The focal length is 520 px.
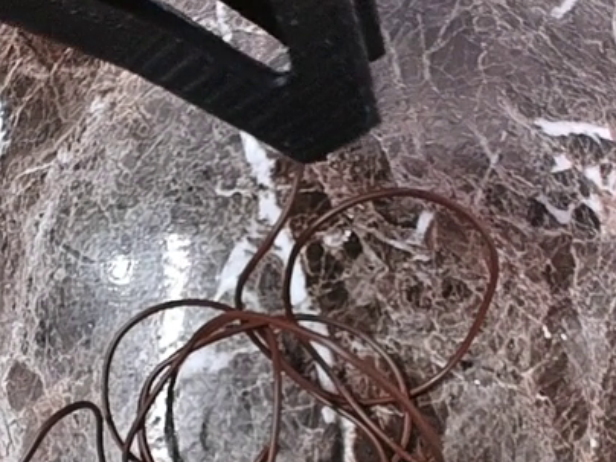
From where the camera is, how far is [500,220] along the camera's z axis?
0.470 ft

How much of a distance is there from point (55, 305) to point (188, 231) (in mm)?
53

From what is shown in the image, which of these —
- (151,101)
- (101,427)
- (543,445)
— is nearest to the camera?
(543,445)

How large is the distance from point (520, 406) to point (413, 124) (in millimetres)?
90

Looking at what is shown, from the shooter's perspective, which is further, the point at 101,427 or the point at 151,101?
the point at 151,101

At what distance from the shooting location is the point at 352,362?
133 millimetres

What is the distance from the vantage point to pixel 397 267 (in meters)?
0.143

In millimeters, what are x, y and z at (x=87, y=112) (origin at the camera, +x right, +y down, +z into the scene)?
(-88, -50, 196)

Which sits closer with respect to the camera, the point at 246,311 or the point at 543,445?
the point at 543,445

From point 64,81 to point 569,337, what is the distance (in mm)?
217

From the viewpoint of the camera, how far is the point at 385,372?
0.131 meters

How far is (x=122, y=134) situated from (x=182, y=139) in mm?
27

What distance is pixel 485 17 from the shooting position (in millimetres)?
178

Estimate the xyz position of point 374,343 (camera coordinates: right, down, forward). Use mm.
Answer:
(17, 29, 132)

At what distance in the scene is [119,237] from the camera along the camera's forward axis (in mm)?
166

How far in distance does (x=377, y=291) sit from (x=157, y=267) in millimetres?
68

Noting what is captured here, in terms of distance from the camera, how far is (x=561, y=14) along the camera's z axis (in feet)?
0.568

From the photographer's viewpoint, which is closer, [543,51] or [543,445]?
[543,445]

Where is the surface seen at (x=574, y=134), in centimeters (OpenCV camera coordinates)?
(8.5, -3.2, 15.1)

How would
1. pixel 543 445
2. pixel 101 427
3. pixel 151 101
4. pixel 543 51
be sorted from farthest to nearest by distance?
pixel 151 101 > pixel 543 51 > pixel 101 427 > pixel 543 445

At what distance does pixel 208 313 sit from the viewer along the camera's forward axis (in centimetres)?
14.8

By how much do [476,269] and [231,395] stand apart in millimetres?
75

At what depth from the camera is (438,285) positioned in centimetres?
13.9
